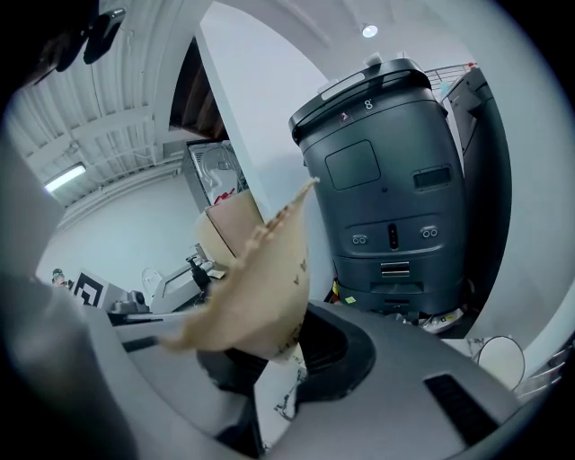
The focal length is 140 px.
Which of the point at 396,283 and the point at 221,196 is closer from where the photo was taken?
the point at 396,283

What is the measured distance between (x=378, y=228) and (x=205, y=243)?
896 millimetres

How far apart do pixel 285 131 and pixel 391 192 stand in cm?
65.7

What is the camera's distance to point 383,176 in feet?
1.079

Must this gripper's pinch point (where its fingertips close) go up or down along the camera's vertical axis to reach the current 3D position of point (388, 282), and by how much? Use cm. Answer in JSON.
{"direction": "down", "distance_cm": 15.1}

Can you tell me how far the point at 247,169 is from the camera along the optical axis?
21.91 inches

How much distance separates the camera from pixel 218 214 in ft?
1.701

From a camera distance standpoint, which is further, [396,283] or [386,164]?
[396,283]

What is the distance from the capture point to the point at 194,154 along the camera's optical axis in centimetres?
107.4

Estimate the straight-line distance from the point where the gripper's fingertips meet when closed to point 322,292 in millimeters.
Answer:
782

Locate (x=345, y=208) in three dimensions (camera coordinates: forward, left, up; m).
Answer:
(0.449, -0.199, 0.075)

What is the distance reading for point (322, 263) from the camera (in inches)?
31.41

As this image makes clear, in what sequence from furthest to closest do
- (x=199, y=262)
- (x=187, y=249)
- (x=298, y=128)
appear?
(x=187, y=249), (x=199, y=262), (x=298, y=128)

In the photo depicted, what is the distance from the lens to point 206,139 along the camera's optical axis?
3.781 ft

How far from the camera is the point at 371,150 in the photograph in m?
0.317

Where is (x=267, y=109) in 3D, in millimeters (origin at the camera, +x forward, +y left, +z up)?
(596, 118, 672)

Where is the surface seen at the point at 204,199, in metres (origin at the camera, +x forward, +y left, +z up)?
(1.195, 0.833, 0.311)

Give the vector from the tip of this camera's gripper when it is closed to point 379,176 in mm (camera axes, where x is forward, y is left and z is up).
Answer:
(228, -271, 210)

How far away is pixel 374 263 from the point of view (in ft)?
1.472

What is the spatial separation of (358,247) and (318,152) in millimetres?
373

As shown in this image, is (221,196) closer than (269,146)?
No

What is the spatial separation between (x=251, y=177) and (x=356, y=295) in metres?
0.725

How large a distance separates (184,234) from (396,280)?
314.1cm

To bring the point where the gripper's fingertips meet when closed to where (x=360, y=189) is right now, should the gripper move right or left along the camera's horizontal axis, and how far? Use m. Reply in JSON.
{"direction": "right", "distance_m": 0.233}

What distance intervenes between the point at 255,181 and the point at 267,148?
0.597 ft

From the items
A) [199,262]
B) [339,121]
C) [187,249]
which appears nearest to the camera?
[339,121]

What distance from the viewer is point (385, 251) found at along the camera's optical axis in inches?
15.95
